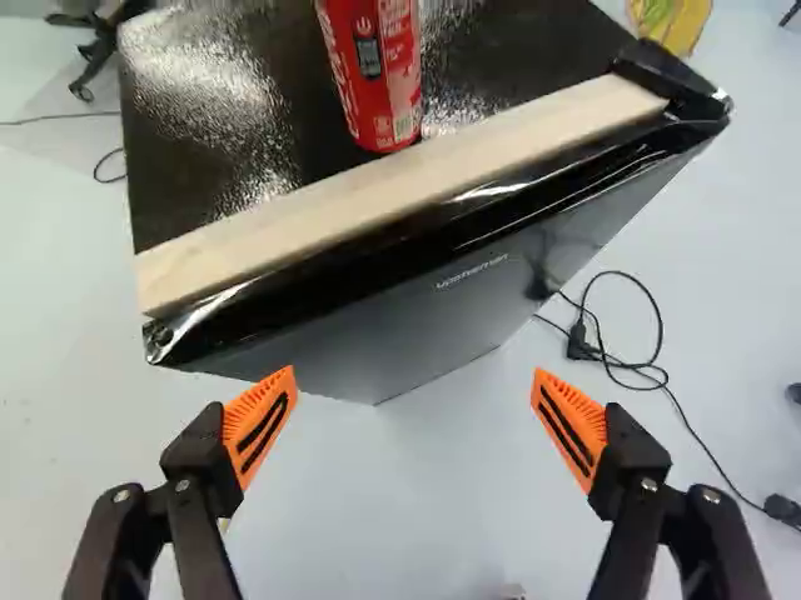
How long is the pale strip located at (329, 211) in reality (cm)?
Answer:
43.1
Range to the pale strip located at (329, 211) (cm)?
Answer:
22.4
Determine the distance from the red can located at (371, 36) to the pale strip located at (329, 211). Answer in cm.
Answer:
10.6
